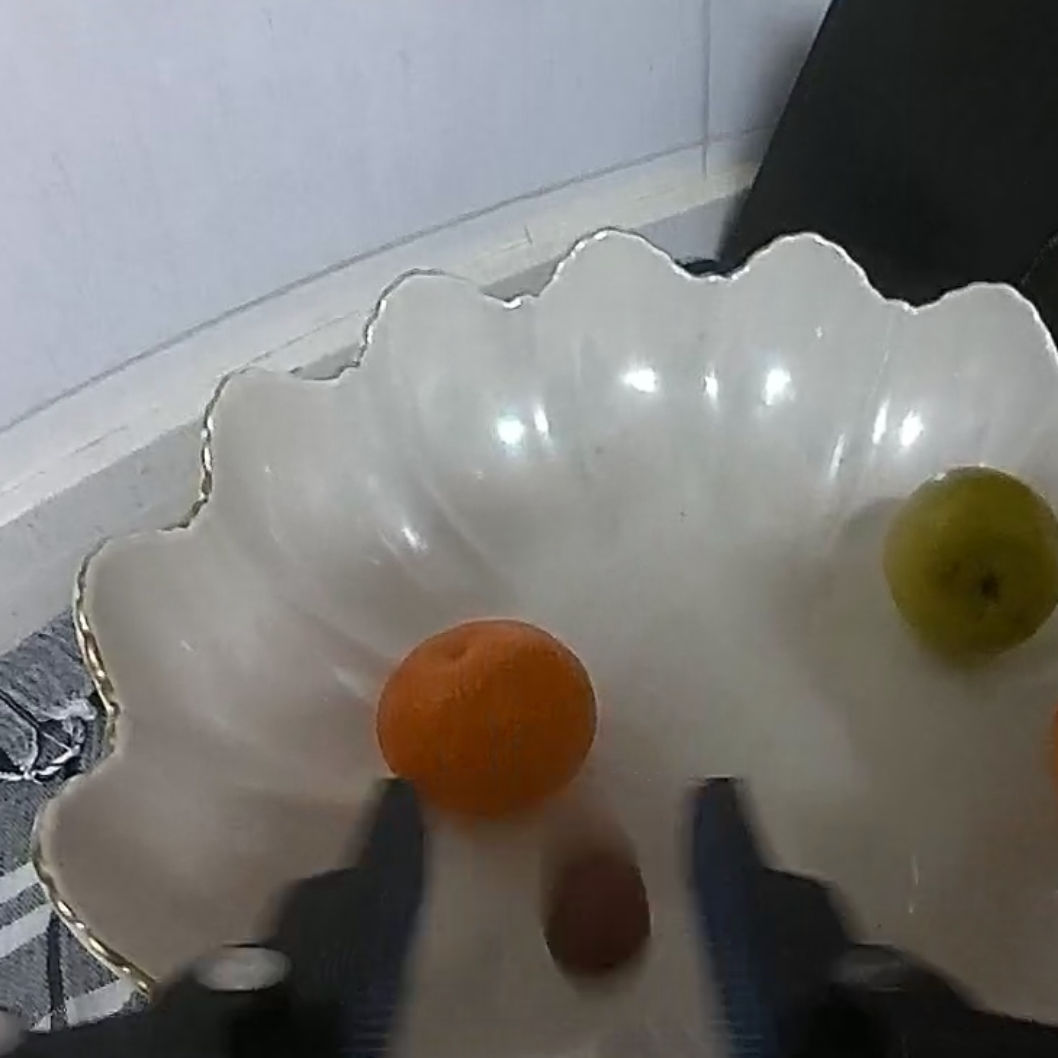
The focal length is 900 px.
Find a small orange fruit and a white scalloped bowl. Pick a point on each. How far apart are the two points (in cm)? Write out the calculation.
Small orange fruit: pixel (491, 713), depth ≈ 17.9 cm
White scalloped bowl: pixel (659, 463), depth ≈ 26.3 cm
Difference in the image plane ≈ 7.5 cm
Depth difference = 26.3 - 17.9 = 8.4 cm
Total distance = √(difference in the image plane² + depth difference²) = √(7.5² + 8.4²) = 11.3 cm
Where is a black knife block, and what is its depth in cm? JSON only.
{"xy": [1039, 5], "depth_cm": 18.2}
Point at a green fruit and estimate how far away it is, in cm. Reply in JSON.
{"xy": [974, 549], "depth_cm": 19.8}
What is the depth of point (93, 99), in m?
0.190
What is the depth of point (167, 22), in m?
0.189
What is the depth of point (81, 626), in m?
0.161
